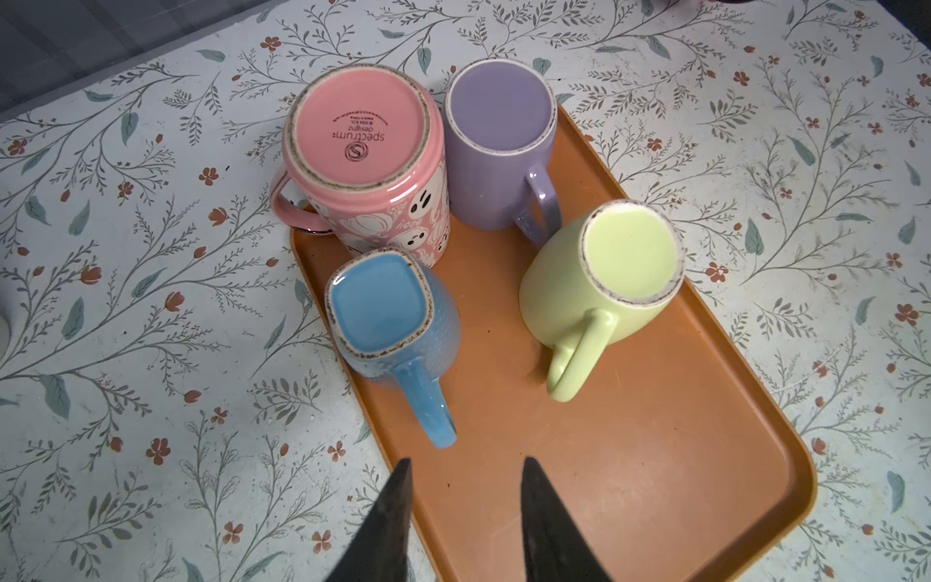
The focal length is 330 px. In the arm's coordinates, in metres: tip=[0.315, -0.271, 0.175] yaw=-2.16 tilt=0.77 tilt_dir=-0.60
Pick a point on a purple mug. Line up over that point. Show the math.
Purple mug: at (499, 95)
Where the gripper would land: (460, 431)
Error right in the picture ≈ 0.026 m
Error up in the picture ≈ 0.201 m
Picture right, in the arm's axes = (cos(yaw), sin(yaw)) = (cos(-2.16), sin(-2.16)) = (-0.556, -0.831)
Picture up, in the arm's axes = (-sin(yaw), cos(yaw)) = (0.831, -0.556)
Move = error right × picture right + error up × picture up = 0.026 × (-0.556, -0.831) + 0.201 × (0.831, -0.556) = (0.153, -0.133) m
Target = tip + move = (0.315, -0.271) + (0.153, -0.133) = (0.468, -0.404) m
Length of the move = √(0.153² + (-0.133)²) = 0.203 m
Lined up already (within 0.02 m)? 0.203 ≥ 0.02, so no
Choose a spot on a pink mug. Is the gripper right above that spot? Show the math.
Pink mug: at (363, 126)
Where the gripper would land: (460, 431)
Error right in the picture ≈ -0.053 m
Error up in the picture ≈ 0.153 m
Picture right, in the arm's axes = (cos(yaw), sin(yaw)) = (cos(-2.16), sin(-2.16)) = (-0.556, -0.831)
Picture up, in the arm's axes = (-sin(yaw), cos(yaw)) = (0.831, -0.556)
Move = error right × picture right + error up × picture up = -0.053 × (-0.556, -0.831) + 0.153 × (0.831, -0.556) = (0.157, -0.041) m
Target = tip + move = (0.315, -0.271) + (0.157, -0.041) = (0.472, -0.312) m
Length of the move = √(0.157² + (-0.041)²) = 0.162 m
Lined up (within 0.02 m)? 0.162 ≥ 0.02, so no
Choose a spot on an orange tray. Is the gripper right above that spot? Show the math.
Orange tray: at (674, 457)
Where the gripper would land: (460, 431)
Error right in the picture ≈ 0.159 m
Error up in the picture ≈ -0.019 m
Picture right, in the arm's axes = (cos(yaw), sin(yaw)) = (cos(-2.16), sin(-2.16)) = (-0.556, -0.831)
Picture up, in the arm's axes = (-sin(yaw), cos(yaw)) = (0.831, -0.556)
Move = error right × picture right + error up × picture up = 0.159 × (-0.556, -0.831) + (-0.019) × (0.831, -0.556) = (-0.104, -0.122) m
Target = tip + move = (0.315, -0.271) + (-0.104, -0.122) = (0.211, -0.393) m
Length of the move = √((-0.104)² + (-0.122)²) = 0.160 m
Lined up (within 0.02 m)? 0.160 ≥ 0.02, so no
